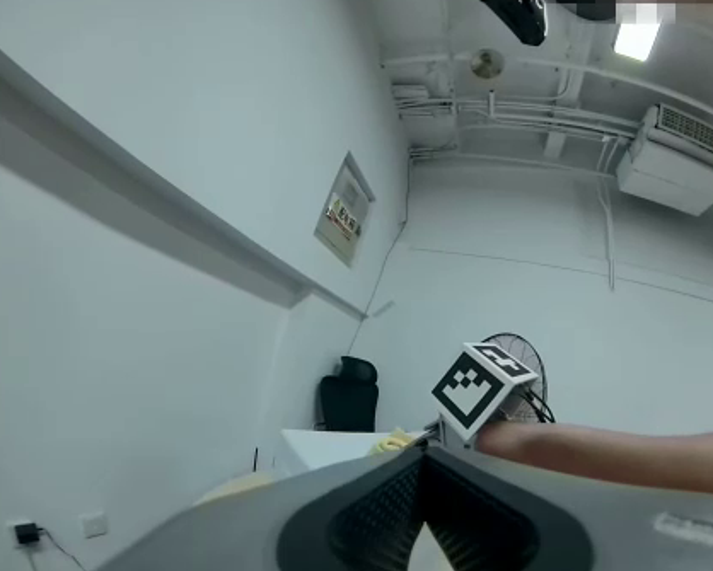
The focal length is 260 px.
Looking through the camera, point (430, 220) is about 210 centimeters away.
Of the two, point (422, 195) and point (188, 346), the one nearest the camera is point (188, 346).
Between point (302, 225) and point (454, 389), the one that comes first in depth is point (454, 389).
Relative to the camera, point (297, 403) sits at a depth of 136 centimeters.
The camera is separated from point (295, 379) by 135 centimeters.
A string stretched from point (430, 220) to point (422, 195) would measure 29 centimeters.
